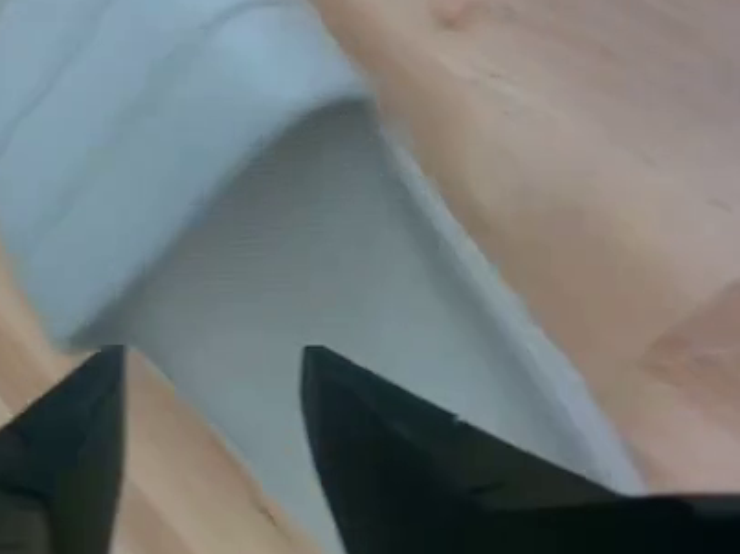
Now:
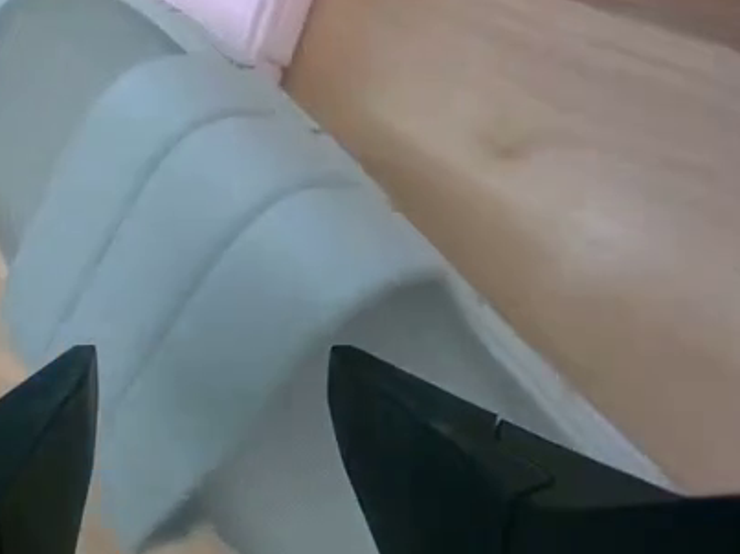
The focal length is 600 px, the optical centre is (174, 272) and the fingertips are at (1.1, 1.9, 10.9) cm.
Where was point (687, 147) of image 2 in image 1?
[610, 33]
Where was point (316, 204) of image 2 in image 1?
[265, 21]
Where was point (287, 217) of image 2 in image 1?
[238, 33]
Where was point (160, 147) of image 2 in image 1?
out of view
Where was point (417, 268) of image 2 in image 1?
[344, 87]
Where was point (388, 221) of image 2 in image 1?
[322, 41]
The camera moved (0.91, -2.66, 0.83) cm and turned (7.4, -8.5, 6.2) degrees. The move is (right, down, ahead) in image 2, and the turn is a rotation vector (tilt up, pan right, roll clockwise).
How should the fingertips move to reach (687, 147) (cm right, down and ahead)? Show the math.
In image 1: (610, 33)
Lens distortion: small
Without the rotation = (610, 33) rotated by (-7.4, 8.5, -6.2) degrees = (707, 42)
Shift in y = 42 - 147 = -105 px
Pixels from centre = 42 - 272 = -230 px
Depth = (focal length * move down - pixels from centre * move ahead) / shift = (600 * (-2.66) - (-230) * 0.83) / (-105) = (-1596 - (-190.9)) / (-105) = -1405.1 / (-105) = 13.4 cm
Right of the camera ~ 11.7 cm
Down from the camera ~ -2.8 cm
Offset = (right, down, depth) - fingertips = (11.7, -2.8, 13.4) - (1.1, 1.9, 10.9) = (10.6, -4.7, 2.5) cm
Would the fingertips close on that exact spot? no
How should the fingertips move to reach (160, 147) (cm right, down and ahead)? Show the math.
In image 1: out of view, so can't triangulate
Estimated depth ~ 12.9 cm
Right of the camera = (x - centre x) * depth / focal length = (160 - 174) * 12.9 / 600 = -0.3 cm
Down from the camera = (y - centre y) * depth / focal length = (147 - 272) * 12.9 / 600 = -2.7 cm
Offset = (right, down, depth) - fingertips = (-0.3, -2.7, 12.9) - (1.1, 1.9, 10.9) = (-1.4, -4.6, 2.0) cm
Would the fingertips close on that exact spot? no
